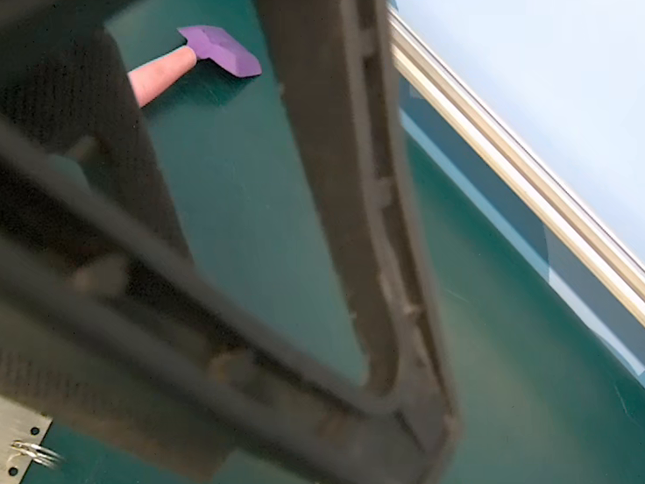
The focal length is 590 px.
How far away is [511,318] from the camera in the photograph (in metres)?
0.534

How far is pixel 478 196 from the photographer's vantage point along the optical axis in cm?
62.6

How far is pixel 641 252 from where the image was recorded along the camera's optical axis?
1.799ft

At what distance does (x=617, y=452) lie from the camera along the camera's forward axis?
1.601 ft

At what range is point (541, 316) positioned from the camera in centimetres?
56.0

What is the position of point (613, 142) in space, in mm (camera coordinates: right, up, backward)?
(267, 84, -539)

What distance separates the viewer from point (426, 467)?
2.79 inches

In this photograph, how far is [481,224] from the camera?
0.614 metres

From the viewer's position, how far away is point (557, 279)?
1.965ft

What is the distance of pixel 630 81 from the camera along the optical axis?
516 mm

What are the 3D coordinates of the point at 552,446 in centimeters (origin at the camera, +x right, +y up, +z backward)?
(18.2, -15.1, -45.4)

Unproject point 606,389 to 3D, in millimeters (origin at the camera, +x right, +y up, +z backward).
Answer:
(263, -128, -535)
